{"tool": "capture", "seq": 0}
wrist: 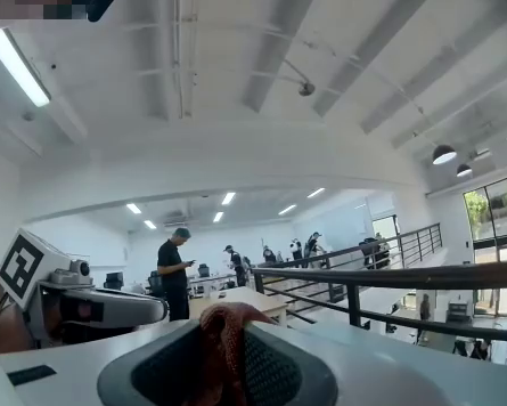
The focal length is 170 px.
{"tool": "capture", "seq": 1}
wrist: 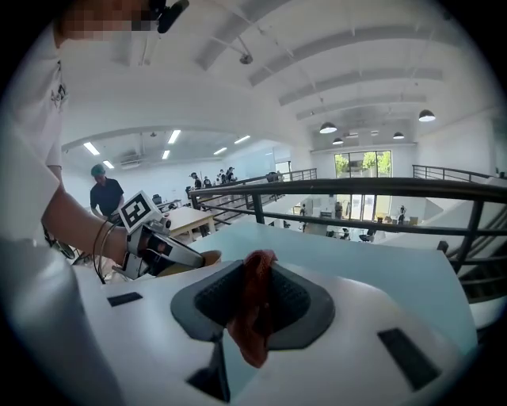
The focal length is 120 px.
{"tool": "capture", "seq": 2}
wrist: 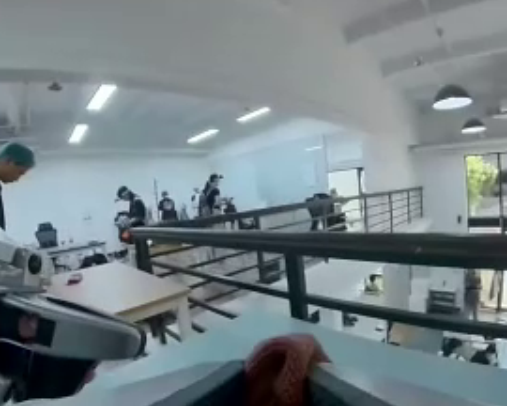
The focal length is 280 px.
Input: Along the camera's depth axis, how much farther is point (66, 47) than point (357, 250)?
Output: ~0.99 meters.
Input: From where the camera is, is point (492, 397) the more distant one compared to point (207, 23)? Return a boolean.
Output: False
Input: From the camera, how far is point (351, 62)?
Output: ~4.34 meters.
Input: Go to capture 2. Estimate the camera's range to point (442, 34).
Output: ~3.31 meters.
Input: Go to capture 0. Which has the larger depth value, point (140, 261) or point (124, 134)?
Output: Point (140, 261).
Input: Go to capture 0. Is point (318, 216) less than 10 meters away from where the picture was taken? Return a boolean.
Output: True
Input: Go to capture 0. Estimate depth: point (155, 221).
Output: ~5.36 meters.
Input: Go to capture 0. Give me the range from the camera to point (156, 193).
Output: ~2.08 meters.
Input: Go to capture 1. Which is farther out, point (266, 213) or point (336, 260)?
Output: Point (266, 213).
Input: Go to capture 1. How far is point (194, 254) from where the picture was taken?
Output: ~0.20 meters.
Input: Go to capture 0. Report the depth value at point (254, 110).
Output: ~3.08 meters.
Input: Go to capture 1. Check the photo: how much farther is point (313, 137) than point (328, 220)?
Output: ~5.21 meters.
